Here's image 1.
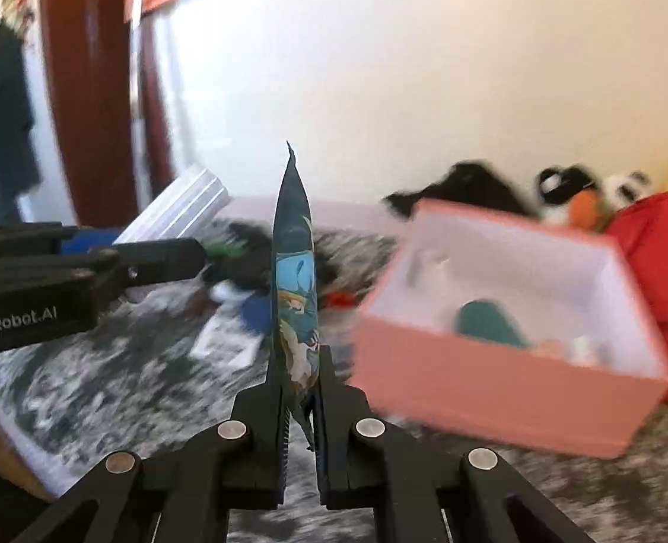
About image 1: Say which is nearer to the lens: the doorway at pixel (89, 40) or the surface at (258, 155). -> surface at (258, 155)
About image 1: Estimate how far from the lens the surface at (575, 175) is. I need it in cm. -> 62.7
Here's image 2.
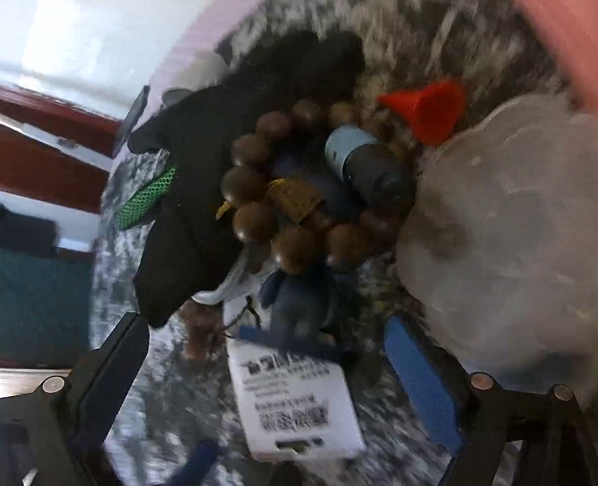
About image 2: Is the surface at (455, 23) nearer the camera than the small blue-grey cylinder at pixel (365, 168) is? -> Nope
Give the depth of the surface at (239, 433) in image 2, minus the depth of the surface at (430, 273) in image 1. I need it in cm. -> -35.3
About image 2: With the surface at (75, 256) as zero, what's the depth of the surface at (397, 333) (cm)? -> -194.0
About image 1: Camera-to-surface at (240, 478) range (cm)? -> 6.9
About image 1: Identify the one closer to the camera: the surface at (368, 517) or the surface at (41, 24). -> surface at (368, 517)
